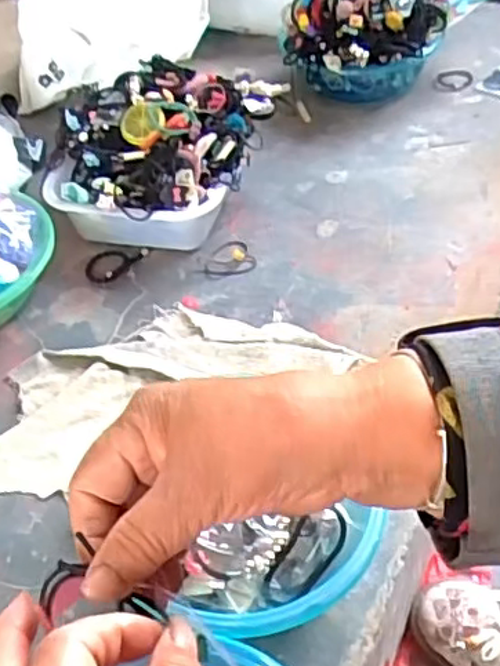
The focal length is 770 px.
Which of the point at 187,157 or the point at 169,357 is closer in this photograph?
the point at 169,357

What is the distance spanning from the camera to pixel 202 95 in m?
0.940

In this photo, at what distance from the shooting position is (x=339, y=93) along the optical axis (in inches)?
43.28

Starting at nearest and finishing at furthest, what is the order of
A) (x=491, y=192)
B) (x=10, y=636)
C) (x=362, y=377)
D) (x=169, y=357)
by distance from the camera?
(x=10, y=636) → (x=362, y=377) → (x=169, y=357) → (x=491, y=192)

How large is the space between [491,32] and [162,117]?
628 millimetres

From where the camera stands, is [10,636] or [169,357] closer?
[10,636]

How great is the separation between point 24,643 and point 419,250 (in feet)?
2.322

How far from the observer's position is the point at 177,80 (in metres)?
0.946

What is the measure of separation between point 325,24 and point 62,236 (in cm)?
46.5

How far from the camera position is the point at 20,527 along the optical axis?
0.667 meters

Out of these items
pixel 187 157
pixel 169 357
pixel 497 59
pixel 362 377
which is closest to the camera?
pixel 362 377

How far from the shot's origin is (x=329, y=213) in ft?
3.112

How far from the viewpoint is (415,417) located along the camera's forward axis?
0.275m

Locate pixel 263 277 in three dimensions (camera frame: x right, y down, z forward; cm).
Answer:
(1.5, -6.2, 87.4)

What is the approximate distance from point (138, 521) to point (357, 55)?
88.8 cm

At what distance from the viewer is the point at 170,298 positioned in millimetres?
865

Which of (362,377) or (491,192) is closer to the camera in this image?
(362,377)

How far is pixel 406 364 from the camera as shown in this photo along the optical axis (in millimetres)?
292

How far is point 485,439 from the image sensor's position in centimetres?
27.0

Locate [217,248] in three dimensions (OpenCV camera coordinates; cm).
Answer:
(-3.8, -9.9, 91.9)

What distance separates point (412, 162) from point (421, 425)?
0.794 metres

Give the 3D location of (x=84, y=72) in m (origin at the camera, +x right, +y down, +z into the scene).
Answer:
(-0.240, -0.379, 1.137)

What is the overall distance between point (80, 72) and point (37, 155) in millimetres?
173
